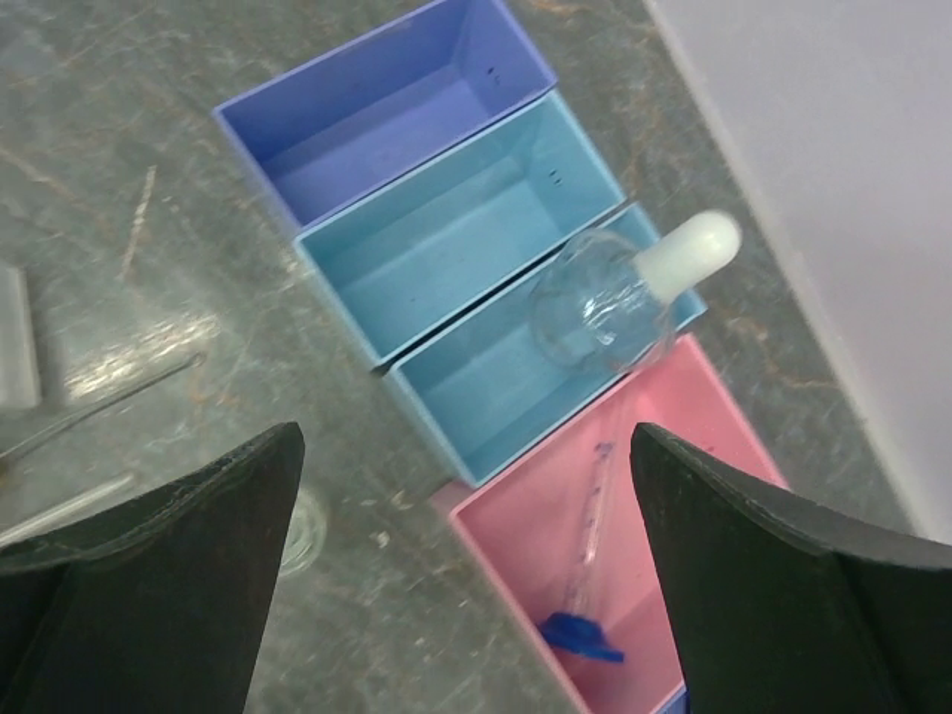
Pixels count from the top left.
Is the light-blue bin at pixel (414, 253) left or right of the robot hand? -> Left
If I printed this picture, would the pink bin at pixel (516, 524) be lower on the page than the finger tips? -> Yes
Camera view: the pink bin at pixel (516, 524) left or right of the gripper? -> Right
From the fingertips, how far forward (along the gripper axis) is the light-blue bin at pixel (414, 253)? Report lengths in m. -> About 0.205 metres
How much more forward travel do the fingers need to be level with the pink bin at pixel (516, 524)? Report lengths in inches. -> About 2.9 inches
